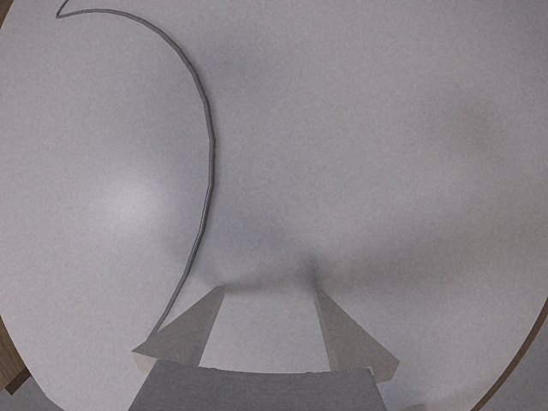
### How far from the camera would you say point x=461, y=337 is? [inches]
The camera is 6.4 in from point x=461, y=337.

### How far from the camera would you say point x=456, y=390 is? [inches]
The camera is 7.3 in from point x=456, y=390.

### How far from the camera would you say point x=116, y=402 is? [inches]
The camera is 7.5 in from point x=116, y=402.

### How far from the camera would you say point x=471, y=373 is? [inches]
The camera is 7.1 in from point x=471, y=373.

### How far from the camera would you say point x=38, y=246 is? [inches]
The camera is 5.8 in from point x=38, y=246.

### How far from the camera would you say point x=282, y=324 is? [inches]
The camera is 6.1 in from point x=282, y=324.

